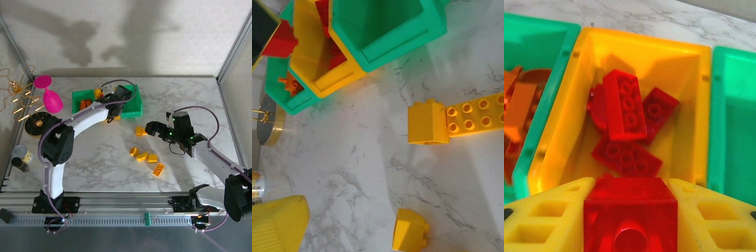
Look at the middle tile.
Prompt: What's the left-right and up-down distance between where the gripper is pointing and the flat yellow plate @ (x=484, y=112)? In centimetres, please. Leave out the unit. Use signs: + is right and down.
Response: [6.6, -0.6]

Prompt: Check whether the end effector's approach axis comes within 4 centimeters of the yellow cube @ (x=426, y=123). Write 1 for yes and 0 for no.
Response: 1

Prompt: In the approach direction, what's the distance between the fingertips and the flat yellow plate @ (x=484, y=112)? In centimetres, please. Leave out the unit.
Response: 10.7

